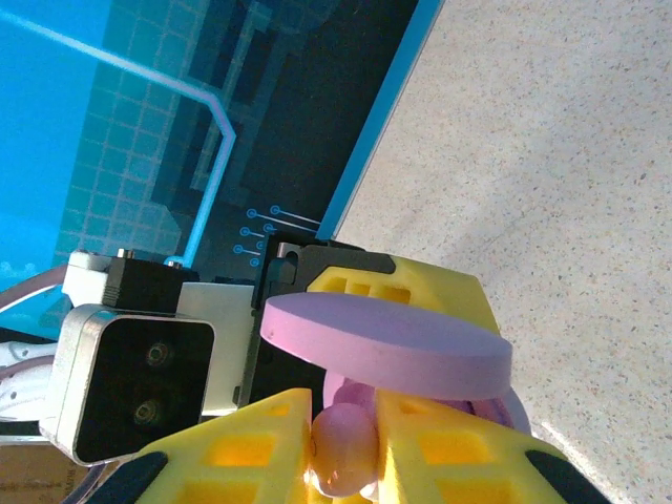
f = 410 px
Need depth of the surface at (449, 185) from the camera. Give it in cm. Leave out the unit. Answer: 51.9
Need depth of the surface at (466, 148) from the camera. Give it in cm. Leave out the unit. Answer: 50.8
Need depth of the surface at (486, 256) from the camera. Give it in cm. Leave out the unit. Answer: 44.9
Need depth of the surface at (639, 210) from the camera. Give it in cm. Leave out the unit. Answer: 33.2
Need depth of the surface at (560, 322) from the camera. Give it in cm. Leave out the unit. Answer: 36.6
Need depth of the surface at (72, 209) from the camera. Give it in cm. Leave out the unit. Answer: 62.3
